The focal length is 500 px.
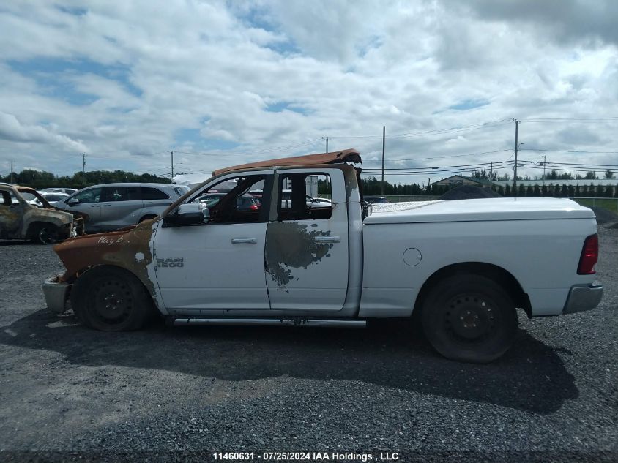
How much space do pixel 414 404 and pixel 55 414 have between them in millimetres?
2605

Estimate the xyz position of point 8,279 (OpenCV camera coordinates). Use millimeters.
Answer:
(-5117, 823, 8582)

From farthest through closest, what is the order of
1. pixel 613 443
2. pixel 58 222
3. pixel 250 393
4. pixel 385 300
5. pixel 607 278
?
pixel 58 222
pixel 607 278
pixel 385 300
pixel 250 393
pixel 613 443

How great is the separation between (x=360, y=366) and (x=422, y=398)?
2.52ft

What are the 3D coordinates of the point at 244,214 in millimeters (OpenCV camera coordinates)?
(-681, -177, 5293)

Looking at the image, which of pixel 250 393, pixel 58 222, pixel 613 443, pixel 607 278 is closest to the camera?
pixel 613 443

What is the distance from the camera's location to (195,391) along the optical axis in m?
3.98

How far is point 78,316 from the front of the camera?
5447 millimetres

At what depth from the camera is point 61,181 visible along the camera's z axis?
71964mm

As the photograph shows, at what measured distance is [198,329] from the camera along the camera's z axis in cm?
562

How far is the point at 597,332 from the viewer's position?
5568 mm

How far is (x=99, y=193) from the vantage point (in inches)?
597

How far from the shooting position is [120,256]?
5.22 meters

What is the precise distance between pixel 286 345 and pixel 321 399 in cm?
131

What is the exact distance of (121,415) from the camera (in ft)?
11.8

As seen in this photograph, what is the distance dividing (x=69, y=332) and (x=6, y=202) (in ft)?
30.8

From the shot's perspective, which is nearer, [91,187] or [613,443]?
[613,443]

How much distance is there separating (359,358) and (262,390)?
1.12 m

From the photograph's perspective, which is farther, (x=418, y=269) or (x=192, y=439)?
(x=418, y=269)

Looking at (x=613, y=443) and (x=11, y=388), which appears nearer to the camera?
(x=613, y=443)

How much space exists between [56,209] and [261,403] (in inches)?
487

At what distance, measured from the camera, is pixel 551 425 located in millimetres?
3460

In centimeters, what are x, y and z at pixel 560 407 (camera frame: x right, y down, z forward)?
(186, 131, 373)
